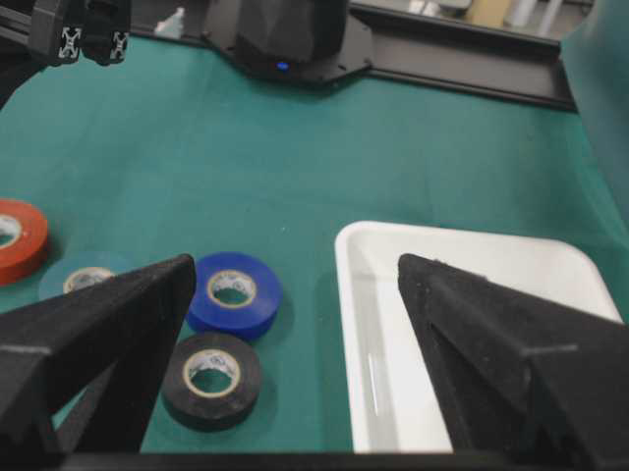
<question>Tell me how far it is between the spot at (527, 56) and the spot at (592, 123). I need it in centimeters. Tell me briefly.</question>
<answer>~17.2 centimeters</answer>
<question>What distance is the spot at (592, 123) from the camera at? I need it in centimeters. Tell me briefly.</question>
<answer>The depth is 72.1 centimeters.</answer>
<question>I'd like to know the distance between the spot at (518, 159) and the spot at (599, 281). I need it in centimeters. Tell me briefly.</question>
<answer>Approximately 21.0 centimeters.</answer>
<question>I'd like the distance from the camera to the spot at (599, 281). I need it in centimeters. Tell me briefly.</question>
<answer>50.6 centimeters from the camera.</answer>
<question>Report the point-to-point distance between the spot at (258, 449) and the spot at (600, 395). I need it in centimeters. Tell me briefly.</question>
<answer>approx 34.6 centimeters</answer>
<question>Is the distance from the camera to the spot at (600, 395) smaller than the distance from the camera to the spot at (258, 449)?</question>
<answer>yep</answer>
